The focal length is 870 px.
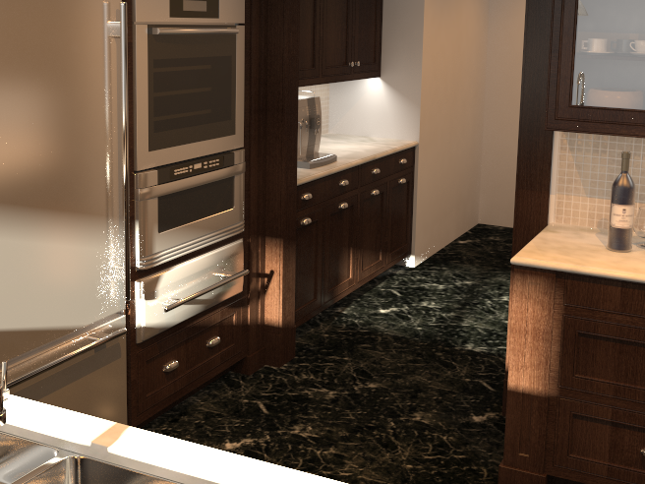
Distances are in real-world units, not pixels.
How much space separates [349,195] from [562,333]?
2.20m

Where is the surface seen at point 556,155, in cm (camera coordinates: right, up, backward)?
(99, 36, -360)

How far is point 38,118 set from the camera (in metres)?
2.91

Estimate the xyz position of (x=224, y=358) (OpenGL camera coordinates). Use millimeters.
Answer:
(-453, -538, -4175)

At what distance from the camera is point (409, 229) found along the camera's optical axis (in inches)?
240

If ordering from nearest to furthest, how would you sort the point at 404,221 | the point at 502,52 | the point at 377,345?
the point at 377,345
the point at 404,221
the point at 502,52

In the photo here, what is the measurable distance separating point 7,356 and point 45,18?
1114 millimetres

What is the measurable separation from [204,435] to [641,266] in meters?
1.92

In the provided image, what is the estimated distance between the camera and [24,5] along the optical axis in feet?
9.10

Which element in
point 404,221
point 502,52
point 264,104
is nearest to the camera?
point 264,104

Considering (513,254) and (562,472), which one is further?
(513,254)

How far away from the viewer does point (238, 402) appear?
4083 millimetres

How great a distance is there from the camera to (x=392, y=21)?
5.87m

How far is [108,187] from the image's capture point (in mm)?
3269

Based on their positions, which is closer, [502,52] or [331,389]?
[331,389]

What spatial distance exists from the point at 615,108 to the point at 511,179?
4.20 meters

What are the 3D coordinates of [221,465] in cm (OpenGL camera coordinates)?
(-19, -42, -170)

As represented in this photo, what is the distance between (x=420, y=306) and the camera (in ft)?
17.7

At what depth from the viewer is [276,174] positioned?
167 inches

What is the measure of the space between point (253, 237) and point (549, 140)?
59.0 inches

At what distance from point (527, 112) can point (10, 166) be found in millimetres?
2038

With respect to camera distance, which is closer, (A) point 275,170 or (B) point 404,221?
(A) point 275,170

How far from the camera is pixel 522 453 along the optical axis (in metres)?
3.31
